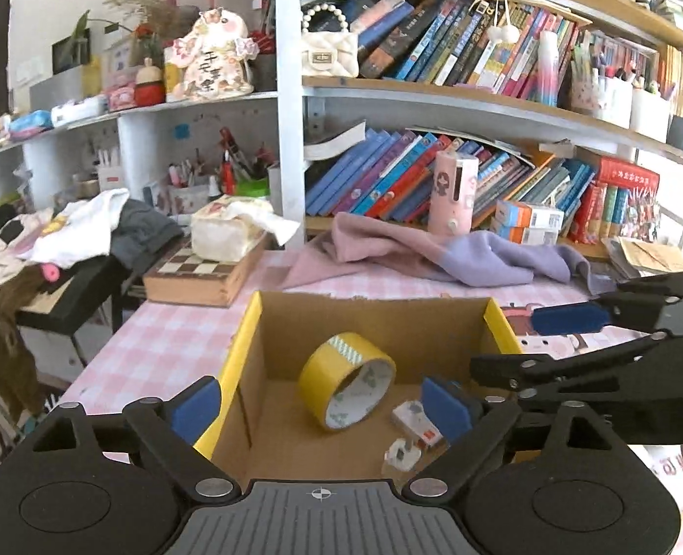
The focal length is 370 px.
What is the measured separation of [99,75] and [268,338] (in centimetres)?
103.4

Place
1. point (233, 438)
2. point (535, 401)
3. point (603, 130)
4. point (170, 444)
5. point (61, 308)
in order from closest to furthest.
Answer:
point (170, 444), point (535, 401), point (233, 438), point (61, 308), point (603, 130)

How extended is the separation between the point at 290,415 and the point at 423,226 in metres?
0.508

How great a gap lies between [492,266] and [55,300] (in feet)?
2.517

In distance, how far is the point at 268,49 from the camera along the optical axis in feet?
1.974

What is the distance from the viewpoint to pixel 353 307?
348mm

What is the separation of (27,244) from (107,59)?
2.029ft

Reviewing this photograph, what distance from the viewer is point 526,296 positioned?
58.0cm

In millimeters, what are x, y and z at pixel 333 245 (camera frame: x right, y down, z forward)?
(-14, -53, 618)

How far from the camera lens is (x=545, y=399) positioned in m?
0.114

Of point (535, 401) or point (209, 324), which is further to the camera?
point (209, 324)

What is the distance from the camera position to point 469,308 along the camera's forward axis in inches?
13.58

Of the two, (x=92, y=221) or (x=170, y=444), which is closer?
(x=170, y=444)

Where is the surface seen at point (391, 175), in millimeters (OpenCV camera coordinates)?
(100, -205, 712)

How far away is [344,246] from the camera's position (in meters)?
0.591

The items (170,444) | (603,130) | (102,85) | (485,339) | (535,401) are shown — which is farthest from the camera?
(102,85)

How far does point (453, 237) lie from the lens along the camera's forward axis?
61.1cm

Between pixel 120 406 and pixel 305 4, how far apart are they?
2.198 feet

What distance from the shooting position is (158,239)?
2.167 ft

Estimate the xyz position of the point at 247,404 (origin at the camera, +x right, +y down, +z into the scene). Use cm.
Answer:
(-8.1, 11.0, 29.6)

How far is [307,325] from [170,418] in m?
0.265

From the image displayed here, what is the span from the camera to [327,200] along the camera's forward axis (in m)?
0.746

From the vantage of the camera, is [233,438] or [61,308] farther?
[61,308]
